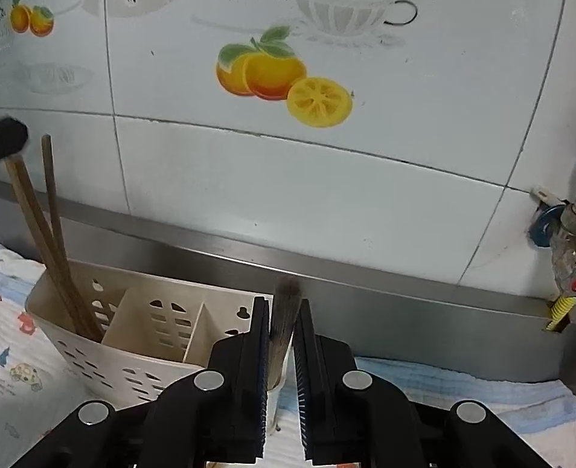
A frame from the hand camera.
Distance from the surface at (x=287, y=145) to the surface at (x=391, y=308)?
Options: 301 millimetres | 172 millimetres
172 millimetres
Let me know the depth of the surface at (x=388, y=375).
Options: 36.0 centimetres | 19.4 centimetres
36.0 centimetres
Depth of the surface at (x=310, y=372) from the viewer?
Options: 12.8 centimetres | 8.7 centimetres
8.7 centimetres
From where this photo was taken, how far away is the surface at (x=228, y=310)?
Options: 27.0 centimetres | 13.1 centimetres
27.0 centimetres
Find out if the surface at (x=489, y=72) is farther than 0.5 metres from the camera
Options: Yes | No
No
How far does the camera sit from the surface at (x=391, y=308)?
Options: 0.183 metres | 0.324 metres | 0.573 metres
0.324 metres
